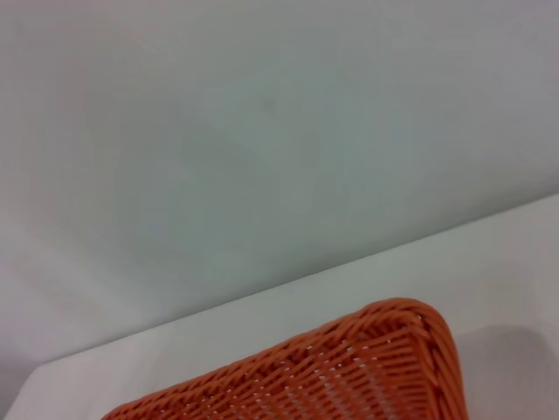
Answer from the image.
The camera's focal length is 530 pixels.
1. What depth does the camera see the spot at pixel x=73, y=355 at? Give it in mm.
It's about 716 mm away.
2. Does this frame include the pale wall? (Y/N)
Y
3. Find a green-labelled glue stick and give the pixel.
I don't see any green-labelled glue stick in this image.
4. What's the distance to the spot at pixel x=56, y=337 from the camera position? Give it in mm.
662 mm, roughly.
